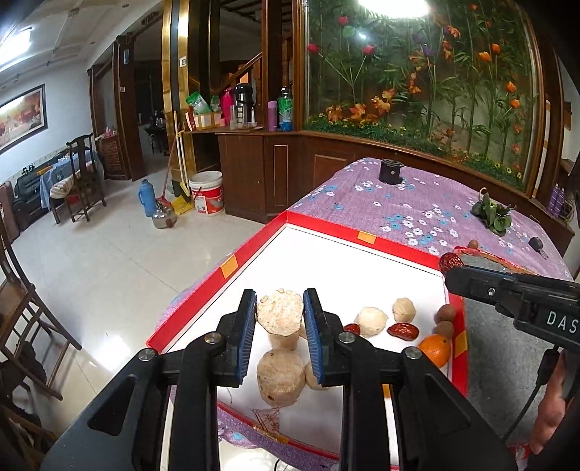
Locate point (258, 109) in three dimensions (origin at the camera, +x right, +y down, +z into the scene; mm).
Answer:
(-159, -996, 1543)

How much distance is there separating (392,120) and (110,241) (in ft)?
8.096

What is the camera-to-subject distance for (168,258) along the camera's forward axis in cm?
146.6

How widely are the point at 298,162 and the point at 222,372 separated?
1.621 meters

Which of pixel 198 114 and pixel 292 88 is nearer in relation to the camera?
pixel 292 88

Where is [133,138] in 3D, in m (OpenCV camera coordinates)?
(-2.316, -1.581, 2.756)

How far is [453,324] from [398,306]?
2.90 inches

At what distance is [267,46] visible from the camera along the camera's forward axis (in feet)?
3.811

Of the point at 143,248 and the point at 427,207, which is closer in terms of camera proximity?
the point at 427,207

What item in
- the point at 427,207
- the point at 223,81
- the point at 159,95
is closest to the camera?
the point at 427,207

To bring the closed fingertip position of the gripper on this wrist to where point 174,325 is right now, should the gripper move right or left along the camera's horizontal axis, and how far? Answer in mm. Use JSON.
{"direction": "left", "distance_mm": 93}

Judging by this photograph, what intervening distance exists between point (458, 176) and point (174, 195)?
102.51 inches

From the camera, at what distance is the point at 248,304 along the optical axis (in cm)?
10.1

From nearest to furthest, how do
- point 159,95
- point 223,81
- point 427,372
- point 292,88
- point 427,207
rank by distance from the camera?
point 427,372 → point 427,207 → point 292,88 → point 223,81 → point 159,95

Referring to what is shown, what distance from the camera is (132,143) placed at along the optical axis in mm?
2782

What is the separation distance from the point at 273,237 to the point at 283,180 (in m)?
1.392

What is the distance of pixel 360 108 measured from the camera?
1.200 metres

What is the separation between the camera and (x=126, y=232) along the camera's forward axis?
5.713 ft

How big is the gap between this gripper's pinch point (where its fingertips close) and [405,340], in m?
0.144

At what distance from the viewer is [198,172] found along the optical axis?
6.666ft

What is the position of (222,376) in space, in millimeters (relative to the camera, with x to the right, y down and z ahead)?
(-19, 47, 63)

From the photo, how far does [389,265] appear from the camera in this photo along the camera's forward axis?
271 mm

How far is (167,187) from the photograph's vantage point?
2.402 m

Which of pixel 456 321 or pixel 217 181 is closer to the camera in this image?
pixel 456 321

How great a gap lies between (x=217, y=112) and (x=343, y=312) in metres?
2.041

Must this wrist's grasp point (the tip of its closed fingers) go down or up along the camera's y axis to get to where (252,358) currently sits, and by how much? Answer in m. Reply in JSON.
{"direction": "down", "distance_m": 0.068}

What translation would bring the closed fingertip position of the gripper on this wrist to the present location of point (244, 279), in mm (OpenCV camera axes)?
(-38, 13, 119)
